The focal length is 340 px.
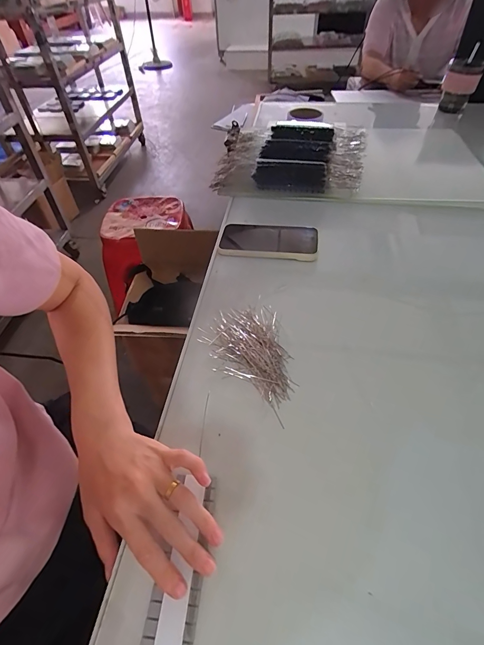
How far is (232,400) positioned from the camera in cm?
38.3

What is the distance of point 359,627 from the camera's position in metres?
0.255

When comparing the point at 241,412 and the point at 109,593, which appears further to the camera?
the point at 241,412

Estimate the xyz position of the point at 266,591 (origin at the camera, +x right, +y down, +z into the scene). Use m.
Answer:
(0.020, 0.215, 0.273)

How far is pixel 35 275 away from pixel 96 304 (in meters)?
0.098

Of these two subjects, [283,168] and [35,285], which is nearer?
[35,285]

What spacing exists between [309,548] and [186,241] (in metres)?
0.828

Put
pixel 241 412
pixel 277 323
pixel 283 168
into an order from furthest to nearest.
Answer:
pixel 283 168 > pixel 277 323 > pixel 241 412

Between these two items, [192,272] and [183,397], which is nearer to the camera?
[183,397]

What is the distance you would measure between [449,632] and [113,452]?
0.299 meters

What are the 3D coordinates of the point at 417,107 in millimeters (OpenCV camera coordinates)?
(580, -711, 1130)

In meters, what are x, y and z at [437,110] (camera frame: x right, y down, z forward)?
(0.634, -0.687, 1.108)

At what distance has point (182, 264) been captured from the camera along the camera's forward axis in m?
1.024

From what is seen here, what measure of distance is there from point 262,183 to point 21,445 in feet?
1.867

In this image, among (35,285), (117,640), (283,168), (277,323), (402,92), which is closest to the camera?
(117,640)

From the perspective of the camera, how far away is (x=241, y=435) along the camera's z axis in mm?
358

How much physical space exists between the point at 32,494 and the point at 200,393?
0.651 ft

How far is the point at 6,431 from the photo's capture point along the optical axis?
36.8 cm

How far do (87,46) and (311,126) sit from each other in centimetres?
225.2

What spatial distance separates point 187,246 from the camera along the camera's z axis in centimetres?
98.1

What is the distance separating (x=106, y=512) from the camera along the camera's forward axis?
0.941 ft

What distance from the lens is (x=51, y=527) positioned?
13.59 inches

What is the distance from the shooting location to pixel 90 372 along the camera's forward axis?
0.356 meters
